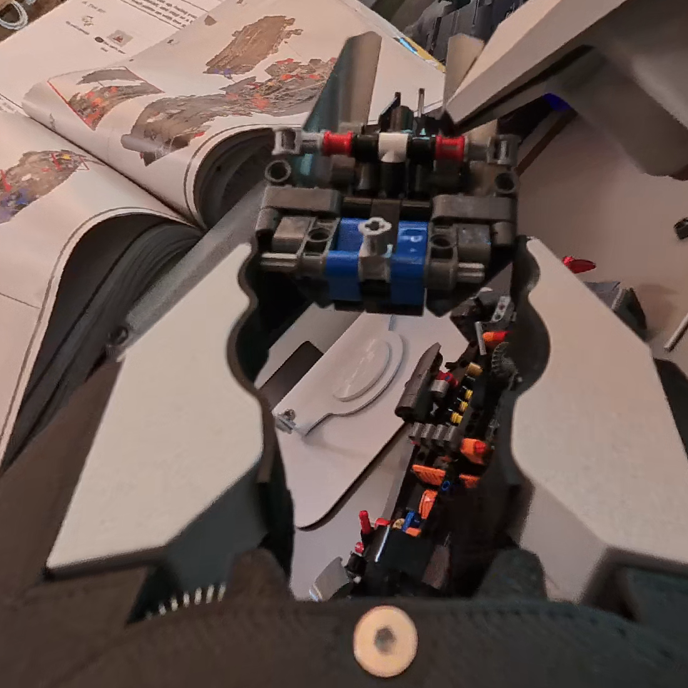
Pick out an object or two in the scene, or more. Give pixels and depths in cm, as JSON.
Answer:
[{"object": "open instruction booklet", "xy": [4, 186], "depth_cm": 28.2}]

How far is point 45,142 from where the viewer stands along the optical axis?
0.317 m

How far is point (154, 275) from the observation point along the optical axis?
294 mm

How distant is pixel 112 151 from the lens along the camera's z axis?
1.024ft

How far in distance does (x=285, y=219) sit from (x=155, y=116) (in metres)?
0.209

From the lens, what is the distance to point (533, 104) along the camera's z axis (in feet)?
1.675

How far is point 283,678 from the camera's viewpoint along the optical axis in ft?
0.167

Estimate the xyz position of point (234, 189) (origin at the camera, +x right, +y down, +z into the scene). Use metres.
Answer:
(-0.067, -0.098, 0.312)

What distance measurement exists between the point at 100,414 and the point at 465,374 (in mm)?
235

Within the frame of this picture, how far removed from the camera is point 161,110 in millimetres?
297

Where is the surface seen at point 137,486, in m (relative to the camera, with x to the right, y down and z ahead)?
(-0.027, 0.019, 0.073)

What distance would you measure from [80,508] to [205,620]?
27 millimetres

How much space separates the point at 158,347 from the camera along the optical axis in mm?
97

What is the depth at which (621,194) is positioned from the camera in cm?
35.0

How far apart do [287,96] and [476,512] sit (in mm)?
295
